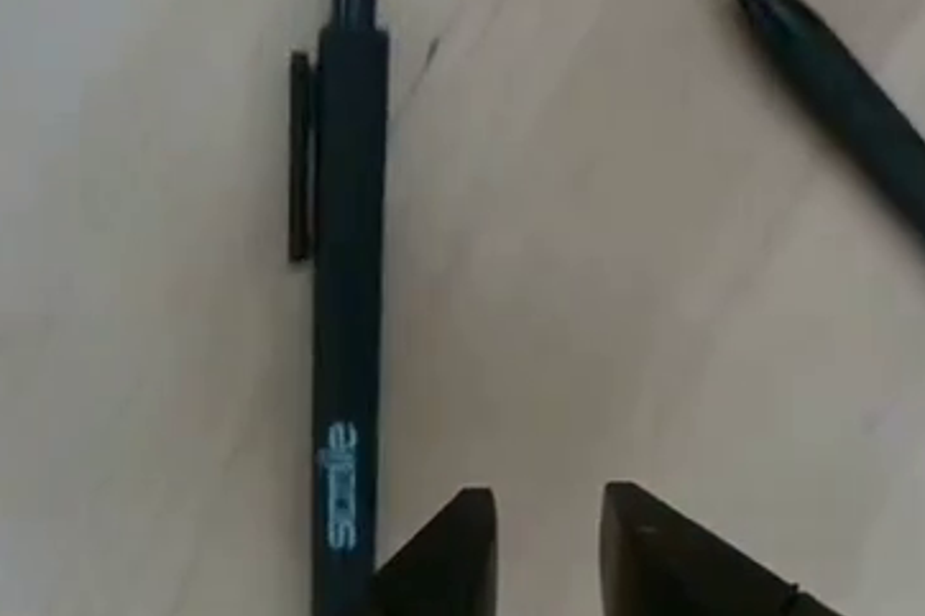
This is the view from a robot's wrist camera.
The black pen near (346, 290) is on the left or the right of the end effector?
left
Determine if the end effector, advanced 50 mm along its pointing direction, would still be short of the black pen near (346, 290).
no
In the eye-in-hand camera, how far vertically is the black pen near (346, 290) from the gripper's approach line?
24 mm up
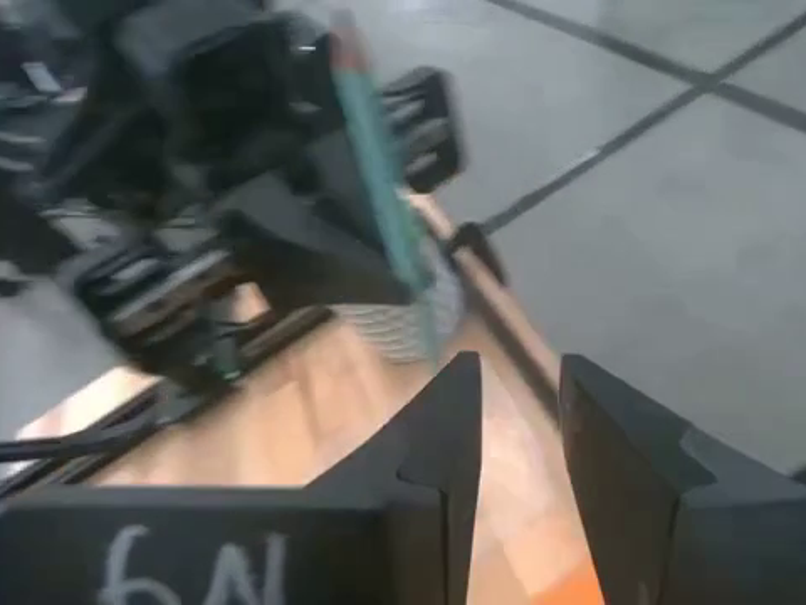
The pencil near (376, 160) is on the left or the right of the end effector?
left
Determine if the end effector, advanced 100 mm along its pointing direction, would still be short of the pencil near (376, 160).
no
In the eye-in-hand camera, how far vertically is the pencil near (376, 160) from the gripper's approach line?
39 mm up
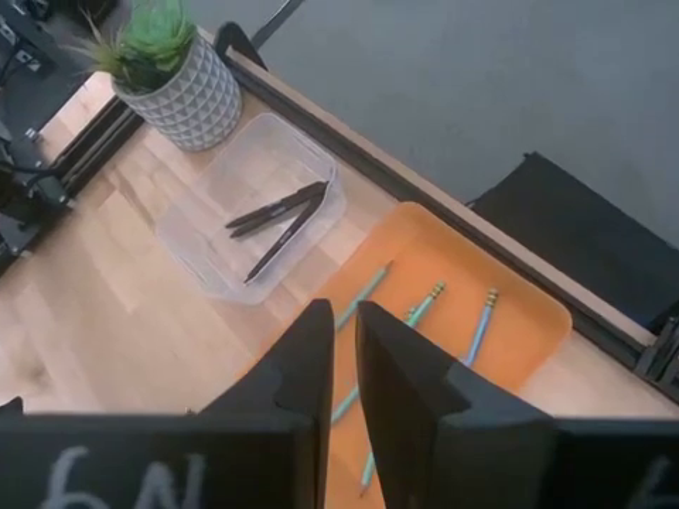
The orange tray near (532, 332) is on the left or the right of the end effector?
right
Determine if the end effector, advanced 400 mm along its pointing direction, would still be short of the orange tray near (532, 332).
no
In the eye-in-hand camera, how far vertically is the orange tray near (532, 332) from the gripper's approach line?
158 mm down
